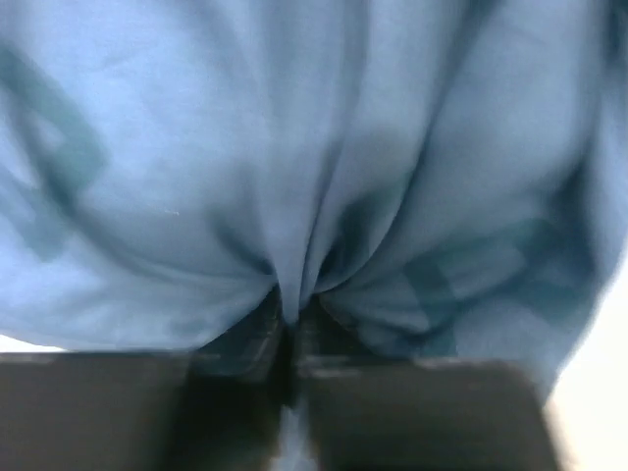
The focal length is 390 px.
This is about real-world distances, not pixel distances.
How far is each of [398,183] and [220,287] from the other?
0.244ft

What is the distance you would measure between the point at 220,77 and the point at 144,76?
0.03 metres

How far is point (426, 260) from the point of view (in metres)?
0.13

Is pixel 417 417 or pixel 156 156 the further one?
pixel 156 156

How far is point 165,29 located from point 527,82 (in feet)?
0.37

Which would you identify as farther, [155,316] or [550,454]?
[155,316]

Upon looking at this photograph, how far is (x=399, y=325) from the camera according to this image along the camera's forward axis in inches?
5.32

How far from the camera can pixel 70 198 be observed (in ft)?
0.45

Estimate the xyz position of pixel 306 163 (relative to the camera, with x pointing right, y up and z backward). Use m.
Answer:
(-0.002, 0.024, -0.123)

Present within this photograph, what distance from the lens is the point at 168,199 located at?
5.22 inches

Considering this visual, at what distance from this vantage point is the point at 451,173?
0.394 feet

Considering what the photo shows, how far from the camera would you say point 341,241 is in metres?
0.13

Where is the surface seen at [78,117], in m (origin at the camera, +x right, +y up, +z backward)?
(-0.080, 0.042, -0.130)

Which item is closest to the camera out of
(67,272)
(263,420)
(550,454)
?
(550,454)

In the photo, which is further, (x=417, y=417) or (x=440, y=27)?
(x=440, y=27)

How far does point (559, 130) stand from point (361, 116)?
0.06 metres

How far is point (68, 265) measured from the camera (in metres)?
0.14

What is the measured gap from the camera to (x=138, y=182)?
0.13 m

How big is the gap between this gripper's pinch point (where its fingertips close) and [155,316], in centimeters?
5.8

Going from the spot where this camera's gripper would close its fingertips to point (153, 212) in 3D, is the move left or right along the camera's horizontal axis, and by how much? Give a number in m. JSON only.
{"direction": "left", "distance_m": 0.050}

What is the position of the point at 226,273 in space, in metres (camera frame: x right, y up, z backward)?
(-0.031, -0.012, -0.141)

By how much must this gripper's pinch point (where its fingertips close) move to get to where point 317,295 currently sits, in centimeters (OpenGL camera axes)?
(0.7, 0.0, 2.7)

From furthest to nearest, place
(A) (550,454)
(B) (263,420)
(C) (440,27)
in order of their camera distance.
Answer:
(C) (440,27) → (B) (263,420) → (A) (550,454)

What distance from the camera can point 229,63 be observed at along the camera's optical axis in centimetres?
12.2

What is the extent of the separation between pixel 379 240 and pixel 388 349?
39 millimetres

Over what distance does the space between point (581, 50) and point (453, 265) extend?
7.4 cm
